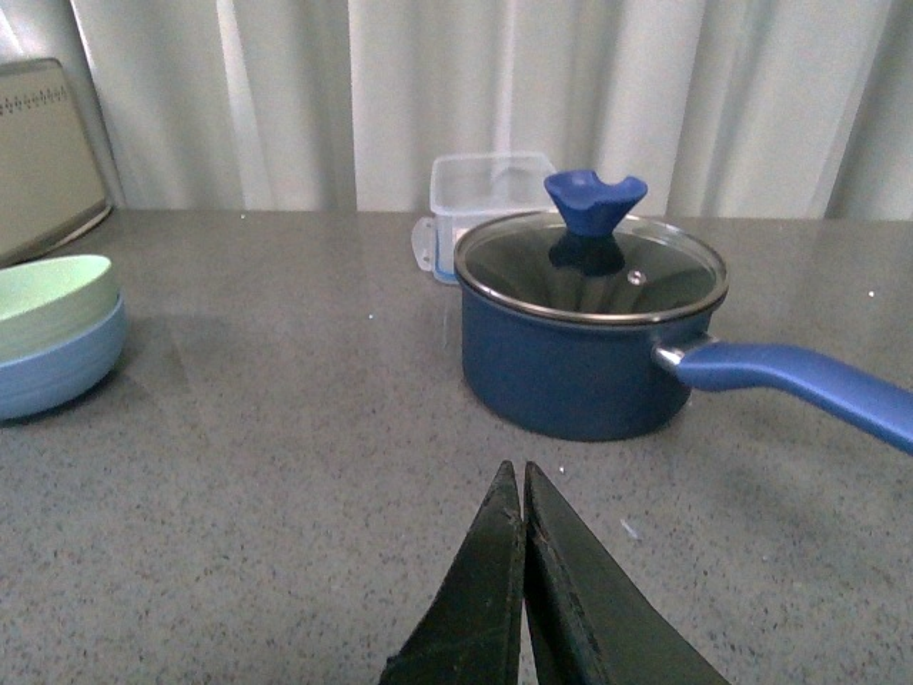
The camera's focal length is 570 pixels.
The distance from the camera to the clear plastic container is 0.71 metres.
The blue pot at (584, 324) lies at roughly 0.29 metres from the camera.
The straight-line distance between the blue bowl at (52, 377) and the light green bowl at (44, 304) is 0.05 metres.
